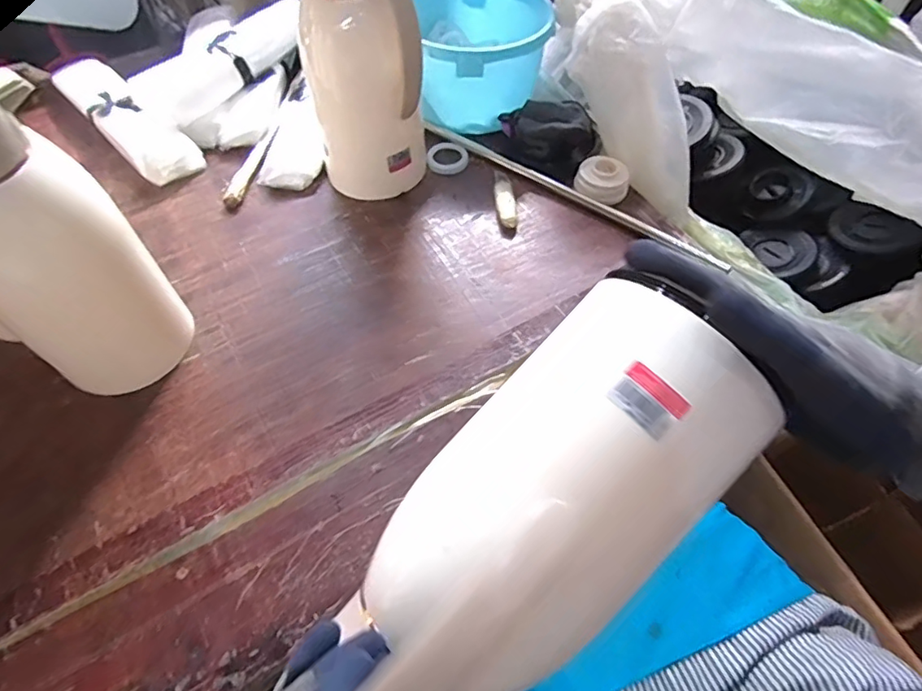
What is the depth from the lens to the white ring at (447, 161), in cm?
73.5
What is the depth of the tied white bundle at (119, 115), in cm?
75.4
